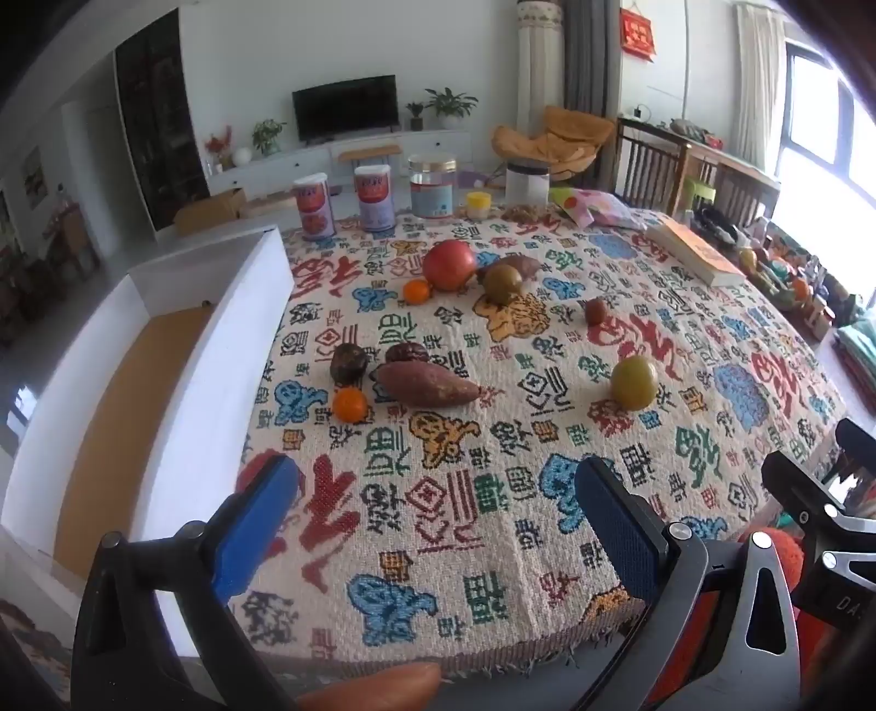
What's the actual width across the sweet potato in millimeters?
40 mm
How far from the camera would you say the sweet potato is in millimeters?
290 mm
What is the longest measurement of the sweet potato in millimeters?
92 mm
